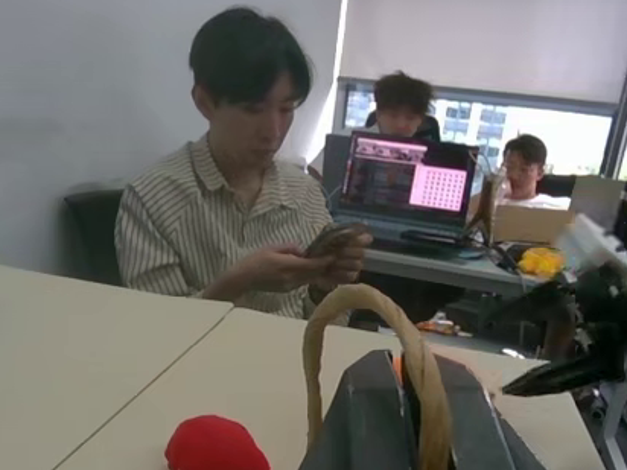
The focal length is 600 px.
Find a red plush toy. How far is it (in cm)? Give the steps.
Location: (212, 449)
Endpoints: (166, 457), (257, 447)
Size in the image = sqrt((257 - 166)^2 + (457 - 447)^2) = 92 px
Actual size ≈ 6.7 cm
Depth = focal length * actual size / size in the image = 600 * 6.7 / 92 = 43.7 cm
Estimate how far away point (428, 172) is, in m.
1.27
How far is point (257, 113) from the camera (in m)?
0.91
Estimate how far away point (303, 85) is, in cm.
93.6
